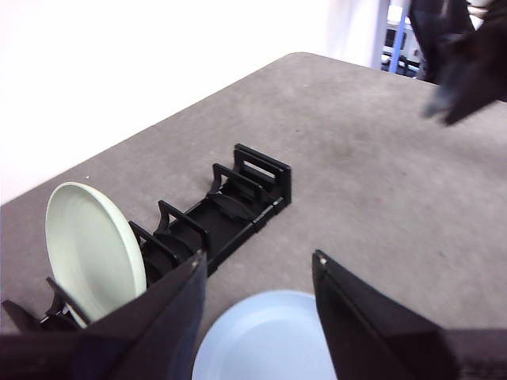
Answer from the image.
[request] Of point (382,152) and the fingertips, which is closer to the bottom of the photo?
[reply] The fingertips
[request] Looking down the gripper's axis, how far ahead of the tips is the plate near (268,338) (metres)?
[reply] 0.232 metres
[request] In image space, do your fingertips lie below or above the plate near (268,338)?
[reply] Above
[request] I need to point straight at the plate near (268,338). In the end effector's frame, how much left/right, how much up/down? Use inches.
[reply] Right: 0.4 inches, then down: 9.8 inches
